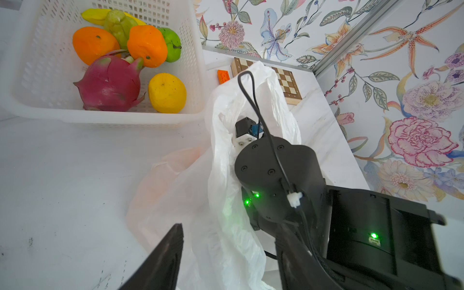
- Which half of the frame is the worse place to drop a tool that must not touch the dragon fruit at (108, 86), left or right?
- Left
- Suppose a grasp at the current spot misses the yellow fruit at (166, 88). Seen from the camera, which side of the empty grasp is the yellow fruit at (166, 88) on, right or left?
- Left
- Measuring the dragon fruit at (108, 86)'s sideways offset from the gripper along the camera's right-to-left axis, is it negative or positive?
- Positive
